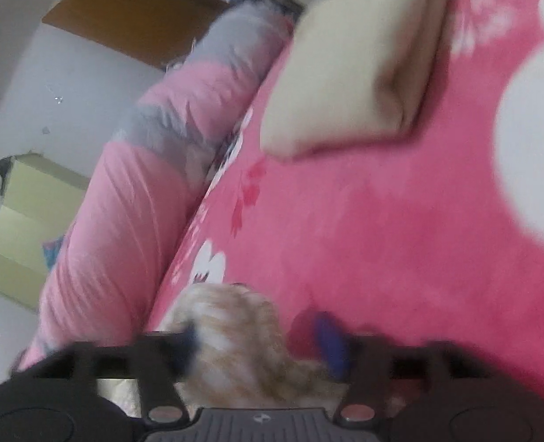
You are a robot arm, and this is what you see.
What's the as-the-crow-flies distance from the spot at <527, 208> to the sheet at <397, 224>? (Unit: m) Answer: That's roughly 0.074 m.
depth of the yellow cabinet at <31, 224>
(Unit: m) Answer: Maybe 1.887 m.
Which object, the sheet at <397, 224> or the spot at <216, 36>, has more distance to the camera? Answer: The spot at <216, 36>.
Is the spot at <99, 248> more distant from the camera than 1 m? Write 1 for yes and 0 for no. Answer: 0
Is the spot at <345, 249> or is the spot at <145, 374> the farther one from the camera? Answer: It's the spot at <345, 249>.
